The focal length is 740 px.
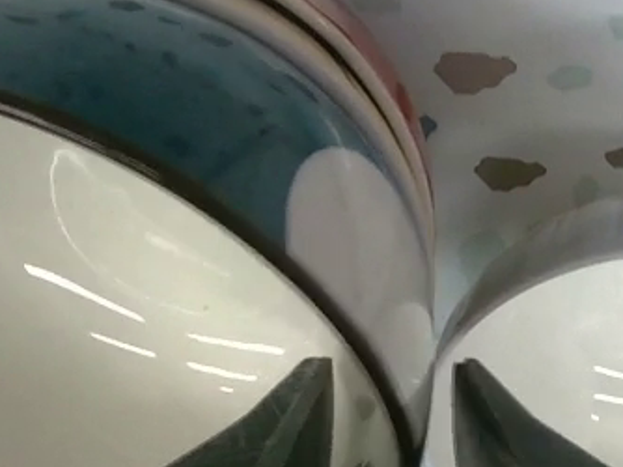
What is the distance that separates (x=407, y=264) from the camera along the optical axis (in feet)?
0.430

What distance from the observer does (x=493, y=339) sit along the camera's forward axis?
233mm

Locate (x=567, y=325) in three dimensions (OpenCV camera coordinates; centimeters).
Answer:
(8.1, 2.9, 22.4)

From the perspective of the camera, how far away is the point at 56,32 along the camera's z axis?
0.107 m

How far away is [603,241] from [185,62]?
0.288 ft

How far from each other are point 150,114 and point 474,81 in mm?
118

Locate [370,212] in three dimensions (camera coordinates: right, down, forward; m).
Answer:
(0.010, -0.003, 0.122)

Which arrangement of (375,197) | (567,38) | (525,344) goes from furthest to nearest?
(525,344) > (567,38) > (375,197)

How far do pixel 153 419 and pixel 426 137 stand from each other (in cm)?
10.4

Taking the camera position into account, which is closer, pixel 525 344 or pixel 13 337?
pixel 13 337

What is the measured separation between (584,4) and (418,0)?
0.041 m

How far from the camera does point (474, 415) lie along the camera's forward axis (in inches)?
4.11

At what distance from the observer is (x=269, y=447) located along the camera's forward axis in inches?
3.68

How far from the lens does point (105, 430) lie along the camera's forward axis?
0.580ft

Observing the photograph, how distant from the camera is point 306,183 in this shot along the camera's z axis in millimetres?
109

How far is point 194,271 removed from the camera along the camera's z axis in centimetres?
18.9

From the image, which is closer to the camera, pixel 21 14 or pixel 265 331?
pixel 21 14

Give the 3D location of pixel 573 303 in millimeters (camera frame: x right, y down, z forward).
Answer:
(81, 22, 219)

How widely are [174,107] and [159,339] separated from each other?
0.098m

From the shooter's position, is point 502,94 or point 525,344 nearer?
point 502,94

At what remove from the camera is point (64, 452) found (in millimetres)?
172

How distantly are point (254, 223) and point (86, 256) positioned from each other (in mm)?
104

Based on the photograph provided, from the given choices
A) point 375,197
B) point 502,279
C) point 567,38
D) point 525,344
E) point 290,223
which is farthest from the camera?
point 525,344
